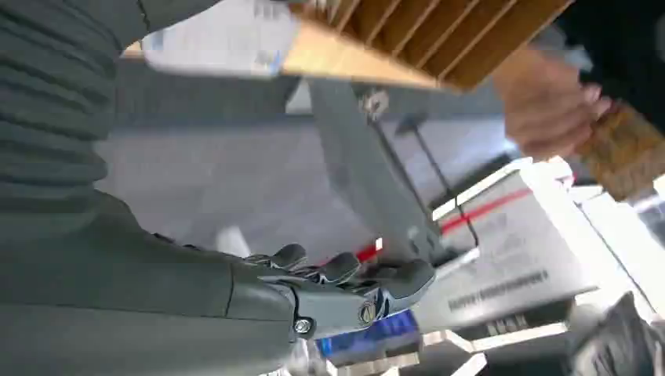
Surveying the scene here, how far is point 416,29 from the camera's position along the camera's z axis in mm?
300

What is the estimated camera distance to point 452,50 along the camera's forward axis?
0.999ft

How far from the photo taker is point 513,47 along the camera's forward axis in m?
0.283

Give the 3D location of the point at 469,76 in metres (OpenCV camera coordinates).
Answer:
(0.128, -0.108, 0.319)

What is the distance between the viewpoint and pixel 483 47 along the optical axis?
302 mm

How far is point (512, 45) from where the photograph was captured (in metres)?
0.284

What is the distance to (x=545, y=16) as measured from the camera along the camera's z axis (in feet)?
0.854

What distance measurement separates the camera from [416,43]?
0.305m

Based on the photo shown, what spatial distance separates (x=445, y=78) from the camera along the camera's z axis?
1.106ft

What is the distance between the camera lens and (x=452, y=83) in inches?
13.16
